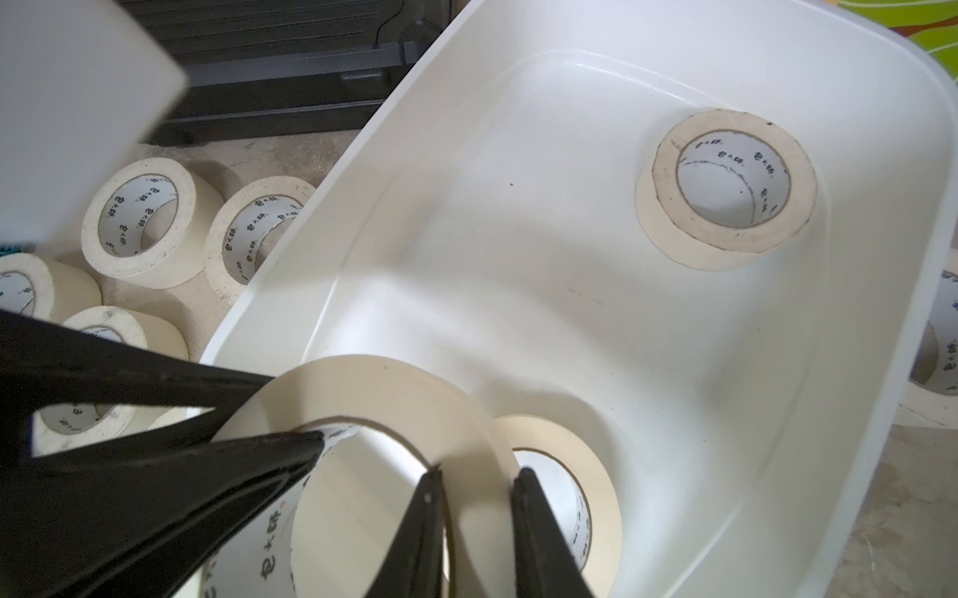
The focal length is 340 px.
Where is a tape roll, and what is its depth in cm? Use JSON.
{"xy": [154, 194], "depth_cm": 33.9}
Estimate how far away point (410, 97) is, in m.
0.246
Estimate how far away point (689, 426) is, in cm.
24.5
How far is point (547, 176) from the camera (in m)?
0.312
